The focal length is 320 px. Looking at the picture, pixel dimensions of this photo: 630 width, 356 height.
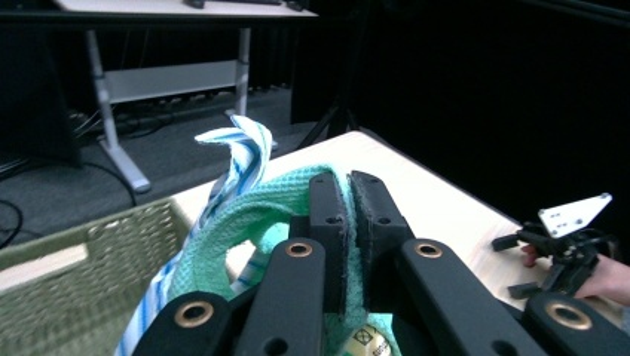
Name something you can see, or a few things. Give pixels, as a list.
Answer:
- green cloth (245, 215)
- striped cloth (242, 152)
- basket (67, 260)

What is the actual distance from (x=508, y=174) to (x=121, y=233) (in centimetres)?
159.7

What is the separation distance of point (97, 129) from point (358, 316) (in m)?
1.962

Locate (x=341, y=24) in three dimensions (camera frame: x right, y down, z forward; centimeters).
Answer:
(12.2, -73.1, 152.5)

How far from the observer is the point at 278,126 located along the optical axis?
7.074 ft

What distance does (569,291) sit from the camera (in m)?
0.443

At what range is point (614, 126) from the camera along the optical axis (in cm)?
115.4

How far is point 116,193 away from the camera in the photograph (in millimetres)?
1394

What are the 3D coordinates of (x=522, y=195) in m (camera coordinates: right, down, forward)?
(0.957, 0.078, 1.481)

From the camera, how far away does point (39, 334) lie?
1.043ft

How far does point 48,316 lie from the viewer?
32.4cm

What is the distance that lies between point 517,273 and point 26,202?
1658mm

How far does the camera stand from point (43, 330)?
322 mm

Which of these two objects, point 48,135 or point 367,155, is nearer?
point 367,155

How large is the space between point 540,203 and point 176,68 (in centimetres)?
189.9

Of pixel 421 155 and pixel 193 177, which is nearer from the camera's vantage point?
pixel 193 177

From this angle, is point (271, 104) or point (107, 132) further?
point (271, 104)

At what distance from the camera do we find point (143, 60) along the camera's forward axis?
167.9 centimetres
